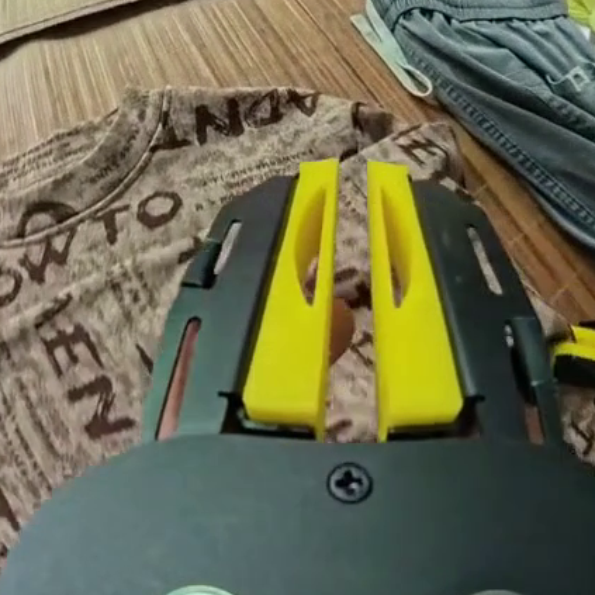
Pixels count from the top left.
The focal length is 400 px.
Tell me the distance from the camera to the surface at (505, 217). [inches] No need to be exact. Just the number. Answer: 13
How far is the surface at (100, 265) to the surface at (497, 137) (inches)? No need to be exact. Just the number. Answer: 14
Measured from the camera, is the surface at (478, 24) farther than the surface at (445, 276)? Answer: yes
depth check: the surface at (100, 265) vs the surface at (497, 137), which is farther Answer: surface at (497, 137)
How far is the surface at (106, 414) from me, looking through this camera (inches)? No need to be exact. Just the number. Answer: 9
